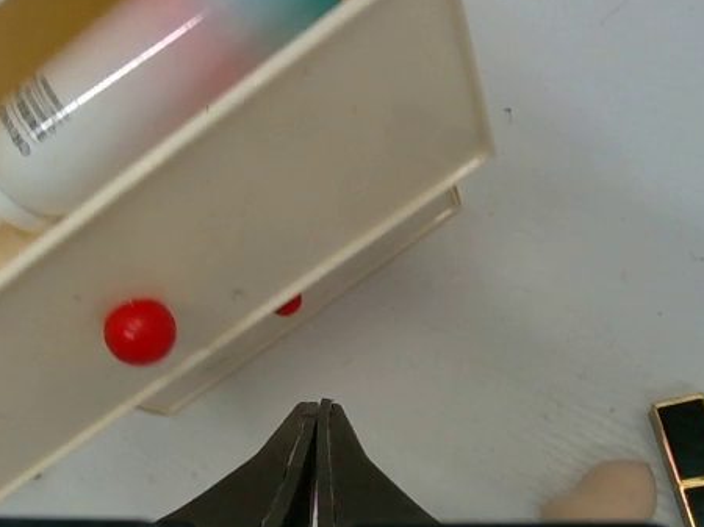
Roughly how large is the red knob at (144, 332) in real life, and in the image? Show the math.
True size ≈ 1.9 cm
Edge pixels: (104, 332), (176, 332)
Apparent size = 176 - 104 = 72 px
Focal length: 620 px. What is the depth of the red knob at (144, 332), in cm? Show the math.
Distance = focal length * true size / apparent size = 620 * 1.9 / 72 = 16.4 cm
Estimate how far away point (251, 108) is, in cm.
13.0
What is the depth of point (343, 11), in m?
0.123
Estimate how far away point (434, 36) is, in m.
0.138
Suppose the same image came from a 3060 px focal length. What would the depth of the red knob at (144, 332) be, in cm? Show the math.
Distance = focal length * true size / apparent size = 3060 * 1.9 / 72 = 80.8 cm
